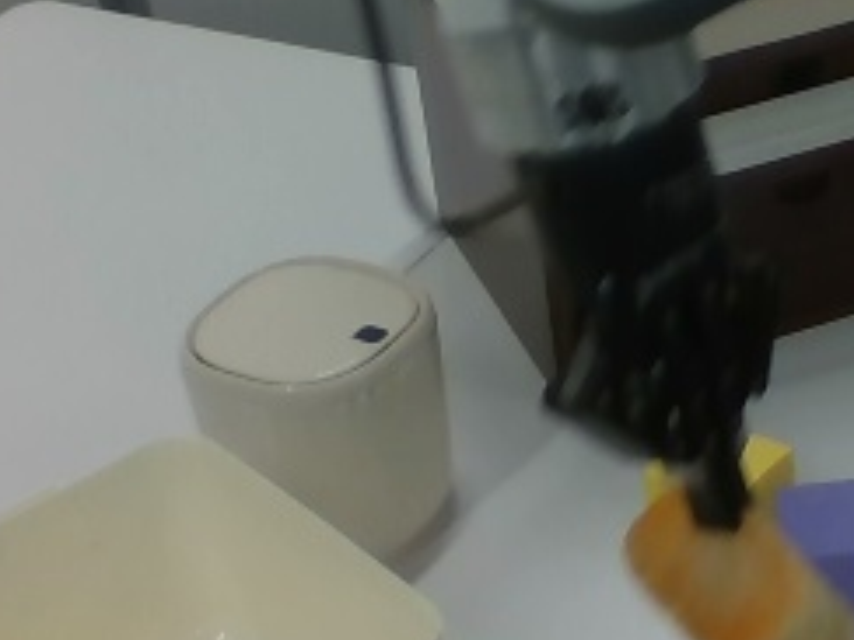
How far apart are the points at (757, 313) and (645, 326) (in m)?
0.07
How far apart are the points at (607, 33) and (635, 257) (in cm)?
15.0
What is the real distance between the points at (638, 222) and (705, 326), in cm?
6.8
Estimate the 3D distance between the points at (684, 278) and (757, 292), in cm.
4.4
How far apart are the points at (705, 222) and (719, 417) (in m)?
0.09
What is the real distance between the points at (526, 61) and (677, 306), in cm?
11.7
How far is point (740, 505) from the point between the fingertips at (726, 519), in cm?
1.0
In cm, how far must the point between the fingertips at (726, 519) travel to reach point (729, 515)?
1.5
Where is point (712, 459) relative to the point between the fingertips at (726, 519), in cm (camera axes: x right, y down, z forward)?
-0.7, -2.6, -2.3
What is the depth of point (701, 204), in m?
0.79
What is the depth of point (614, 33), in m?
0.65
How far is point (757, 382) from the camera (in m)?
0.85
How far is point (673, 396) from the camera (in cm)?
82.3
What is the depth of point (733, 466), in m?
0.85
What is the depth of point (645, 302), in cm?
80.8
